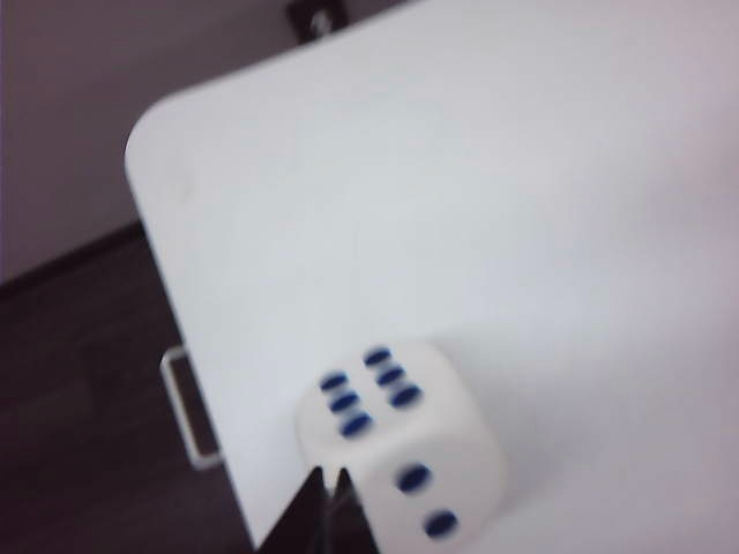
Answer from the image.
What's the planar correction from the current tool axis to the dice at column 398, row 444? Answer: 1.6 cm to the right, 7.9 cm down
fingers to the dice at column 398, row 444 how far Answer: 11.8 cm
